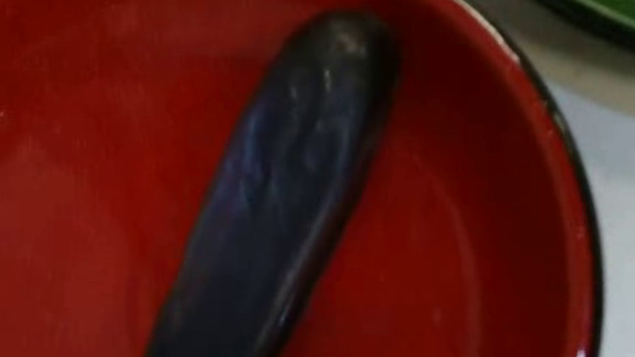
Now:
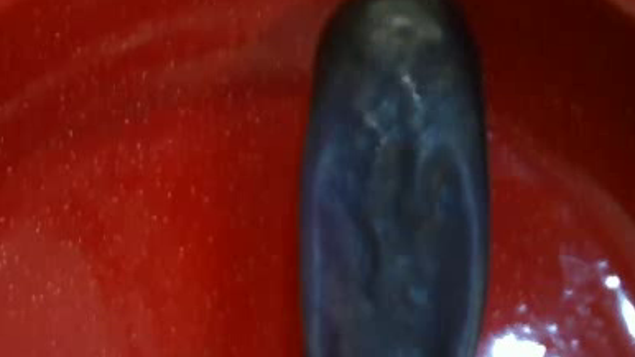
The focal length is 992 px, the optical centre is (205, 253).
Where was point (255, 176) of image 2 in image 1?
[218, 120]
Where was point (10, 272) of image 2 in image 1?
[32, 155]
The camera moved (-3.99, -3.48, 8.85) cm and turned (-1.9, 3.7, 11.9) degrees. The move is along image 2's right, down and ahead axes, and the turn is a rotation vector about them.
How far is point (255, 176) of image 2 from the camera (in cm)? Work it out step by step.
In image 1: (218, 120)
Lens distortion: small
Corrected for the turn = (218, 120) rotated by (1.9, -3.7, -11.9) degrees = (123, 93)
Disparity in x = 123 - 255 = -132 px
Pixels from centre = 123 - 205 = -82 px
Depth = (focal length * move right - pixels from centre * move ahead) / disparity = (992 * (-3.99) - (-82) * 8.85) / (-132) = (-3958.08 - (-725.7)) / (-132) = -3232.38 / (-132) = 24.5 cm
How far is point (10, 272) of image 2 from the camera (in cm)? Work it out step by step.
In image 1: (32, 155)
Lens distortion: small
Corrected for the turn = (32, 155) rotated by (1.9, -3.7, -11.9) degrees = (-55, 165)
Disparity in y = 165 - 272 = -107 px
Pixels from centre = 165 - 253 = -88 px
Depth = (focal length * move down - pixels from centre * move ahead) / disparity = (992 * (-3.48) - (-88) * 8.85) / (-107) = (-3452.16 - (-778.8)) / (-107) = -2673.36 / (-107) = 25.0 cm
